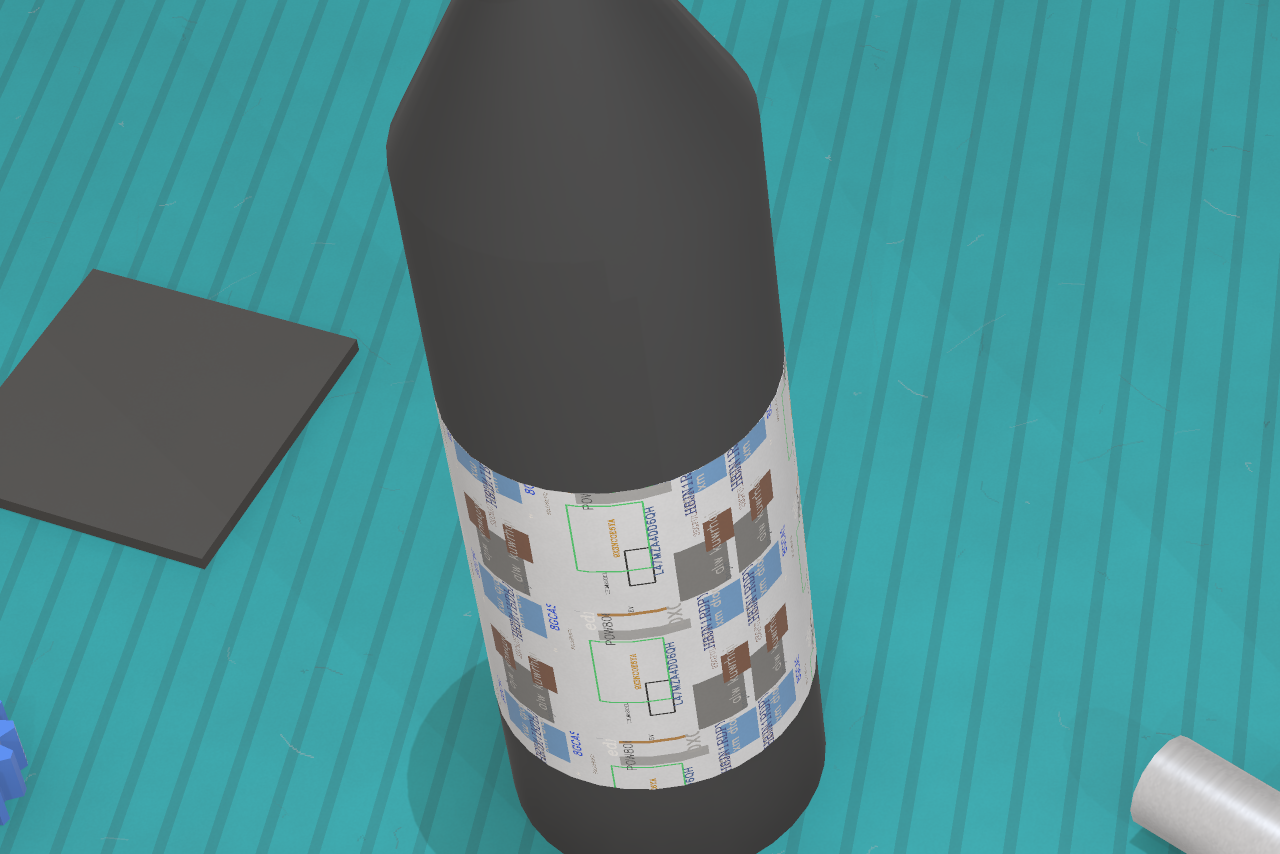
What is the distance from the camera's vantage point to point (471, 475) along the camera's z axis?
0.89 meters

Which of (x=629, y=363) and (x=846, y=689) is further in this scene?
(x=846, y=689)

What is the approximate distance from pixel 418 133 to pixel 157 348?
33.1 centimetres

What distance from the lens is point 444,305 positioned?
84.7 centimetres

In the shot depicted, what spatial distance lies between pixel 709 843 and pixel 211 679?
0.545 feet

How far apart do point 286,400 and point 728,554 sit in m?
0.26

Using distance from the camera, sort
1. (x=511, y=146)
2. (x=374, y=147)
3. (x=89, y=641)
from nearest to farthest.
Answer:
1. (x=511, y=146)
2. (x=89, y=641)
3. (x=374, y=147)

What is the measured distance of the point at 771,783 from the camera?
0.97 meters

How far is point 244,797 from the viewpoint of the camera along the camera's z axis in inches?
40.10

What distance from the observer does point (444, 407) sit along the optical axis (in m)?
0.89

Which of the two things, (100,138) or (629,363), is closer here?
(629,363)

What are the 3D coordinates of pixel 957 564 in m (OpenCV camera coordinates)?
(0.092, 0.040, 1.051)

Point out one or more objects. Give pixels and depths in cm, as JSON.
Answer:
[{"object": "tile", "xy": [157, 414], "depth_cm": 112.1}]

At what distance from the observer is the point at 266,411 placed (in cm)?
111.7

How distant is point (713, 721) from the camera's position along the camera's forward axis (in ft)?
3.08

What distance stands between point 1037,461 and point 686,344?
256 millimetres

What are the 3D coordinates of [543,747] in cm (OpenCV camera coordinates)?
(-2.6, 8.5, 95.9)

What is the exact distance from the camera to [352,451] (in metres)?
1.11
